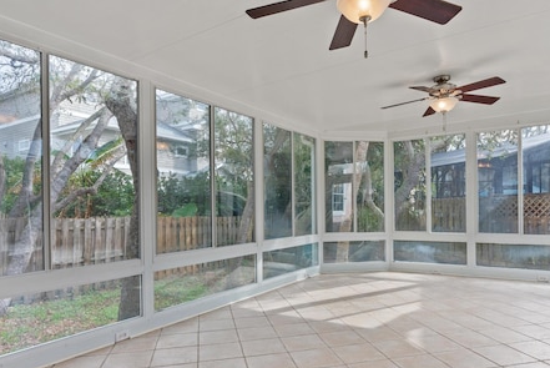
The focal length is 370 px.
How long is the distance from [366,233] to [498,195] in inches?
91.6

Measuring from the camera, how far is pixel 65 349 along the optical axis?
3151mm

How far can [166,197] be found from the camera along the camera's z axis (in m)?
4.16

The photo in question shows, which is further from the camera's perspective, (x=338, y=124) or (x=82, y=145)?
(x=338, y=124)

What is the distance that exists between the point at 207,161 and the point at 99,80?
1.48m

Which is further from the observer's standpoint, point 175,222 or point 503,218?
point 503,218

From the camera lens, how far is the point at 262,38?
10.4ft

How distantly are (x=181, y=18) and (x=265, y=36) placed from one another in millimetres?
664

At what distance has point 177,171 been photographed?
4.31m

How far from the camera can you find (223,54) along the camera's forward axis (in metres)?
3.53

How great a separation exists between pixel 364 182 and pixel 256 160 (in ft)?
8.38

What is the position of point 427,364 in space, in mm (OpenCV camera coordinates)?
(1213, 1441, 2824)

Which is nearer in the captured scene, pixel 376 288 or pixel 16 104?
pixel 16 104

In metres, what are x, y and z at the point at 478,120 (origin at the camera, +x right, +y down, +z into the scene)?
(3.45, -1.07, 6.21)

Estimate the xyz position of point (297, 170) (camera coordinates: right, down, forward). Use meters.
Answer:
(0.40, -0.22, 6.42)

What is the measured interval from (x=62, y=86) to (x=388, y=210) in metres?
5.55

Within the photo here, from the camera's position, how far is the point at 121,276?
3617 mm

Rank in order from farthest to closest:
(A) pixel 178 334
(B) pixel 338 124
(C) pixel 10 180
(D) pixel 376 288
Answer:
(B) pixel 338 124 → (D) pixel 376 288 → (A) pixel 178 334 → (C) pixel 10 180

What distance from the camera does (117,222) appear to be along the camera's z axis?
12.2 feet

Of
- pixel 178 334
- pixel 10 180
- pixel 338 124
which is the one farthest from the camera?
pixel 338 124

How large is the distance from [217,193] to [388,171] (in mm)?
3713

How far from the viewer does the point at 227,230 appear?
4921 mm

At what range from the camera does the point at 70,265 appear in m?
3.29
